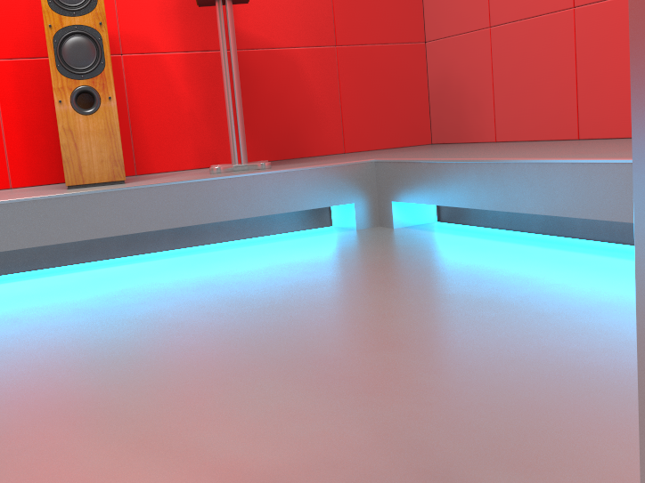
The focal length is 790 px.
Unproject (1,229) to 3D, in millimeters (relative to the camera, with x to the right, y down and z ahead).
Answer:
(-968, -35, 2371)

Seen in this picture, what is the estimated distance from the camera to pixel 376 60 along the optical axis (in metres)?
3.79

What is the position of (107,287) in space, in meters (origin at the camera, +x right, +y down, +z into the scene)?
(-0.60, 0.13, 2.18)

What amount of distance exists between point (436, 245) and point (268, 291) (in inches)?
27.3

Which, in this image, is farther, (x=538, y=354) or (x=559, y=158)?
(x=559, y=158)

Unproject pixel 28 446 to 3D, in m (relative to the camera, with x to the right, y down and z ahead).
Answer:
(-0.40, 0.28, 1.06)

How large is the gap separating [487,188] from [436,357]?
1153mm

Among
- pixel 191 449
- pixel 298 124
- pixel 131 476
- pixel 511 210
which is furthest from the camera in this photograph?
pixel 298 124

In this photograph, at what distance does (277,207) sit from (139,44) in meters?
1.06

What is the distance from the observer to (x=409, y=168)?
8.94 feet

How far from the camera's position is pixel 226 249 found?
2714 millimetres

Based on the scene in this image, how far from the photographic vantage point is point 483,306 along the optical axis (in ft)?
5.31

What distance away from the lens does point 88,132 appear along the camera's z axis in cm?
271

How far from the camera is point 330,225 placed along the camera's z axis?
310 centimetres

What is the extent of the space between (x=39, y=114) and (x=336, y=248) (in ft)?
4.65

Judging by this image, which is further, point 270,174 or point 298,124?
point 298,124

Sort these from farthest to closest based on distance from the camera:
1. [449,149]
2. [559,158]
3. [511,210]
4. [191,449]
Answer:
[449,149] > [511,210] > [559,158] > [191,449]

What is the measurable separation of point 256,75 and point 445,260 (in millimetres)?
1695

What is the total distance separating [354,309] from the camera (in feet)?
5.51

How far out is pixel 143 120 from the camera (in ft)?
10.9

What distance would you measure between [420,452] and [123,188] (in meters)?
1.80

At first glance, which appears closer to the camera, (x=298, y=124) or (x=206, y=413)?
(x=206, y=413)

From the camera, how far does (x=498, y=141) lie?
3520 mm
